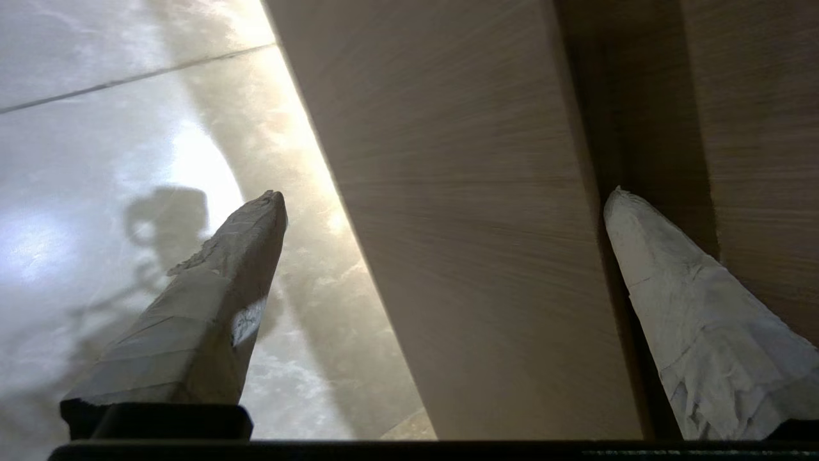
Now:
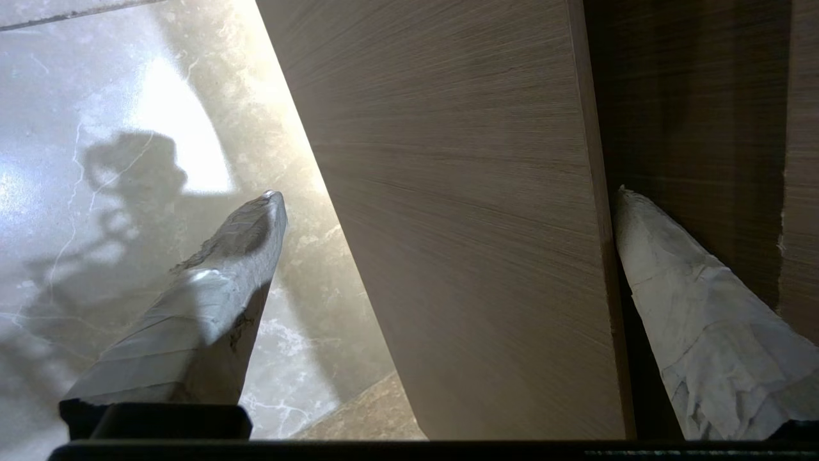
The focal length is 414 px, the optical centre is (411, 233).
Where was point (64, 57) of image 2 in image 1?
[102, 121]
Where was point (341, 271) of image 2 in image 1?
[358, 312]
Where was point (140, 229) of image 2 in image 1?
[165, 275]
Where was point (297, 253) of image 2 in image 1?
[314, 294]
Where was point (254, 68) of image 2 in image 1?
[272, 121]
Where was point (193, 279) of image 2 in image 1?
on the gripper
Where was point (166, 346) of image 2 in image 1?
on the gripper
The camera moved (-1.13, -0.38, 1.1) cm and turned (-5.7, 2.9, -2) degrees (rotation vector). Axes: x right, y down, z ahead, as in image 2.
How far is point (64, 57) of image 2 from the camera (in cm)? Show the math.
In image 1: (102, 121)
Lens distortion: small
With the camera's turn undone = (102, 121) rotated by (5.7, -2.9, 2) degrees = (61, 58)
Disparity in x = 61 - 64 = -3 px, too small to triangulate
Estimated depth ≈ 41.0 cm
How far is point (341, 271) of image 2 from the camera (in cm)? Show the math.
In image 1: (358, 312)
Lens distortion: small
With the camera's turn undone = (358, 312) rotated by (5.7, -2.9, 2) degrees = (335, 268)
Disparity in x = 335 - 341 = -6 px, too small to triangulate
Estimated depth ≈ 60.3 cm
